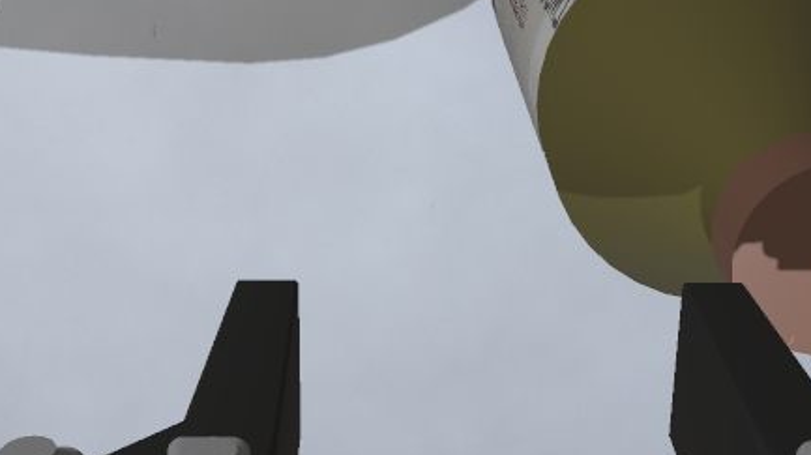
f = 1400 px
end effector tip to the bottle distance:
82mm
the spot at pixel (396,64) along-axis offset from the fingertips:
237mm
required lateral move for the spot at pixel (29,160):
left
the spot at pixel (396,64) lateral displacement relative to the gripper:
left 8mm
